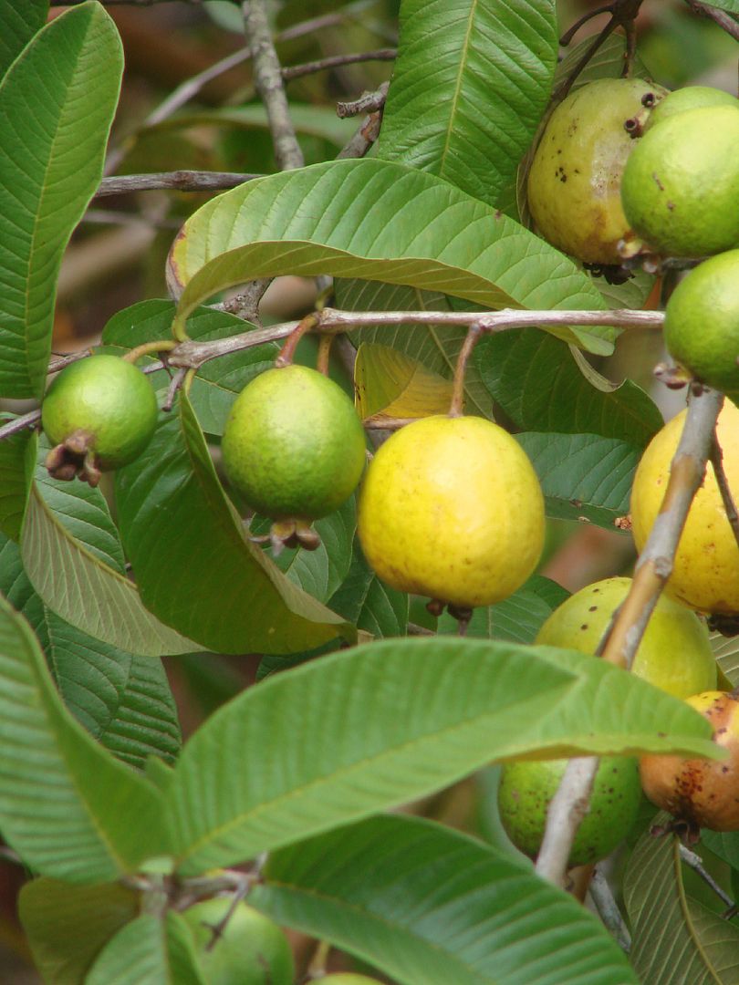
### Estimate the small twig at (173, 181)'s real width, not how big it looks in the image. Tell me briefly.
My estimate is 7 millimetres.

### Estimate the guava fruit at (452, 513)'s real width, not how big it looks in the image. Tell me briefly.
My estimate is 51 millimetres.

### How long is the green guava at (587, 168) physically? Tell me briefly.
Maybe 60 millimetres.

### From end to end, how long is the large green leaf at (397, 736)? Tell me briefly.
About 114 millimetres.

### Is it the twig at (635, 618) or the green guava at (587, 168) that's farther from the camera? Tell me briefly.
the green guava

